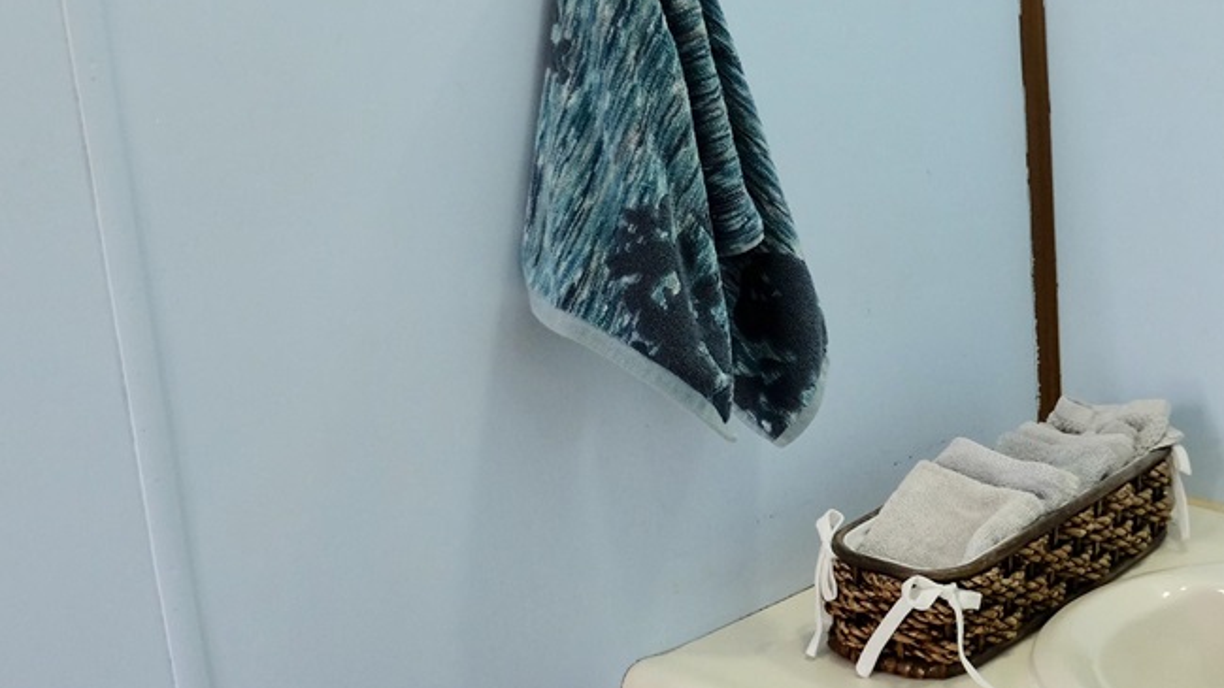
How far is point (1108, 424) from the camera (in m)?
1.68
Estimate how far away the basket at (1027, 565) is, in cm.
161.7
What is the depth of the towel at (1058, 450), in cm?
167.0
